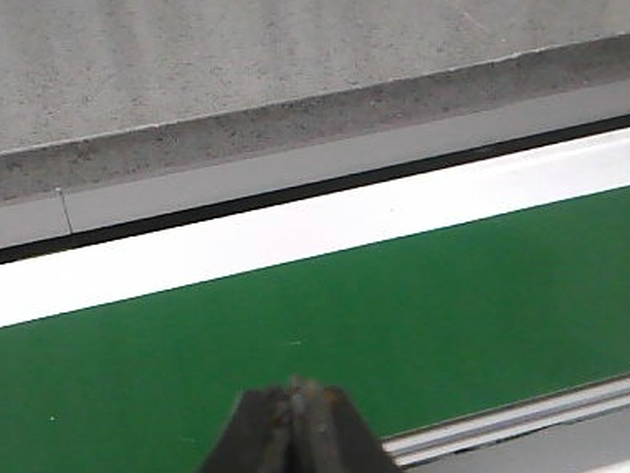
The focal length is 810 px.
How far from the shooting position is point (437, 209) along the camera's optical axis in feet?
2.17

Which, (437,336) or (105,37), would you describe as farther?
(105,37)

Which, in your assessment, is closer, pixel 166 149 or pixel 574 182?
pixel 166 149

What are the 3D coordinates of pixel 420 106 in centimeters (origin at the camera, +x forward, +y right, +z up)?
(66.8, 8.6, 10.6)

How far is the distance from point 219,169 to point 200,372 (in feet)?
0.83

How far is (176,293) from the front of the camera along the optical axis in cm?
48.5

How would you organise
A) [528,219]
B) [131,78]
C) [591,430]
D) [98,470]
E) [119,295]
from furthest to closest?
[131,78] > [119,295] > [528,219] > [591,430] > [98,470]

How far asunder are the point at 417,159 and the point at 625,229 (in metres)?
0.23

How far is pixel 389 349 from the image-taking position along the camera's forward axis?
0.44 m

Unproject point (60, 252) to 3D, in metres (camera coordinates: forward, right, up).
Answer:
(0.648, -0.205, -0.013)

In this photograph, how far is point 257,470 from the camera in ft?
0.30

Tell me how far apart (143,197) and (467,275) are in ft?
0.92

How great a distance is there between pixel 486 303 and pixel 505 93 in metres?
0.28

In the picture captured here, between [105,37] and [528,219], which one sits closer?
[528,219]

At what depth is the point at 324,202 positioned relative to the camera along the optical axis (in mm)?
677

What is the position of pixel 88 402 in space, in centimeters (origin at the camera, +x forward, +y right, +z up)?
(41.6, -11.8, -8.6)

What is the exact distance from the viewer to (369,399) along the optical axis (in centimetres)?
40.8

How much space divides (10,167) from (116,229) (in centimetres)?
10.2

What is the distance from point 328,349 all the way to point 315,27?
38.9 centimetres

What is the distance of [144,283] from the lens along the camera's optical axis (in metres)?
0.60

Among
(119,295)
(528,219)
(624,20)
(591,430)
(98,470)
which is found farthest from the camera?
(624,20)

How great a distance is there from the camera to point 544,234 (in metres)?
0.51

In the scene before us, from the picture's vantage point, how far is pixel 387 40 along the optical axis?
0.71 meters
